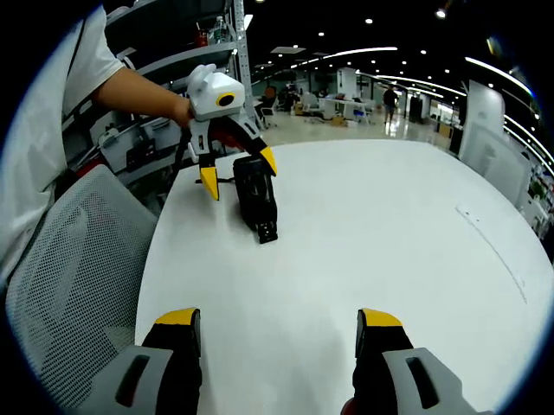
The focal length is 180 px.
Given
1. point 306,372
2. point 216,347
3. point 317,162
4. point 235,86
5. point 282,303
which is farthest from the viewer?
point 317,162

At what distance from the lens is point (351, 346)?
12.2 cm

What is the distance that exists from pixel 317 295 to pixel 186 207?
0.285m

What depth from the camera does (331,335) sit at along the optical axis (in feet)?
0.437

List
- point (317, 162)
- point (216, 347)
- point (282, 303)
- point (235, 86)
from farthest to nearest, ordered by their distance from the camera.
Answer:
point (317, 162) > point (235, 86) > point (282, 303) > point (216, 347)

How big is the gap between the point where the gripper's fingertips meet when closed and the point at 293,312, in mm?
41

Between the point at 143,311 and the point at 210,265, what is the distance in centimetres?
11.0

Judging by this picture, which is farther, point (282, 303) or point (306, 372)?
point (282, 303)

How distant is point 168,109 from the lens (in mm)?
246

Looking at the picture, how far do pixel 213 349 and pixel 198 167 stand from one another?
19.06 inches

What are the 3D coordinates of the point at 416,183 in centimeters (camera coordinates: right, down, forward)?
(30.6, -7.9, 32.4)

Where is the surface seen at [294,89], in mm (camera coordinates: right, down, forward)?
(433, -3946, 4580)

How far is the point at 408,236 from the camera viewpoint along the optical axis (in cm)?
21.2

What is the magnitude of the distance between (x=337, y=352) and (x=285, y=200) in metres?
0.242

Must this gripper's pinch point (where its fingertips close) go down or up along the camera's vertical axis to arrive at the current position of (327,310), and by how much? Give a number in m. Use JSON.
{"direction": "down", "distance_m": 0.025}

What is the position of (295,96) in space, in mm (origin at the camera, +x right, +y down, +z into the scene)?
(438, -3561, 4470)

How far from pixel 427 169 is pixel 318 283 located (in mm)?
477

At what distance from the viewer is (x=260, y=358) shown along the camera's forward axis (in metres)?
0.121

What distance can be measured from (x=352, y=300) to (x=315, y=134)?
3489 millimetres

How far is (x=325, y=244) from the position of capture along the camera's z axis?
0.224 meters

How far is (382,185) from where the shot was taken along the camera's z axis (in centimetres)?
32.6

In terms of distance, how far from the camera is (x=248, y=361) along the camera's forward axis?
0.387 ft

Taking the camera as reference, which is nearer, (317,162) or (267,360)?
(267,360)

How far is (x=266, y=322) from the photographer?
15.0 centimetres

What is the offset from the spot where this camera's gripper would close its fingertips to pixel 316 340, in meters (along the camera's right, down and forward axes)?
(0.027, 0.044, 0.006)

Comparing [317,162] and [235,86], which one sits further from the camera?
[317,162]

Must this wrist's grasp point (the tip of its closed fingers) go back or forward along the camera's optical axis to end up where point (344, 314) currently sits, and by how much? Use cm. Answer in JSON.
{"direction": "forward", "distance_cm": 2.2}
